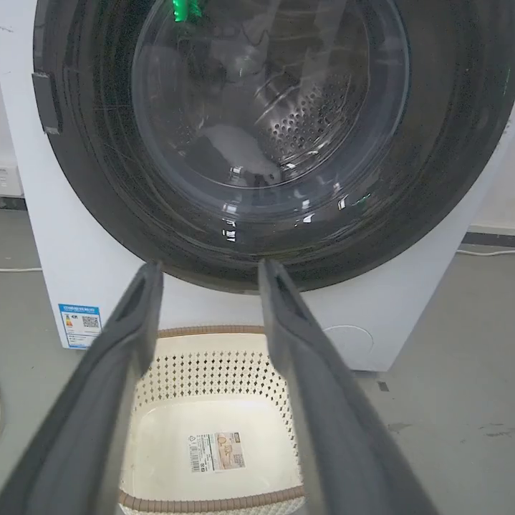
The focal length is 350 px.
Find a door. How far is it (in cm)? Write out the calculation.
Location: (447, 142)
Opposite edges: (51, 146), (496, 146)
Span in pixels = 496 - 51 = 445 px
Real span ≈ 48.0 cm
Depth = focal length × real span / span in pixels = 350 × 48.0 / 445 = 37.8 cm
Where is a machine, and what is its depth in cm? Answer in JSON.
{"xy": [74, 273], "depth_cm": 54.2}
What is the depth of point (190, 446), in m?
0.538
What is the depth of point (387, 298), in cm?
54.3
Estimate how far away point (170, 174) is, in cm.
45.6
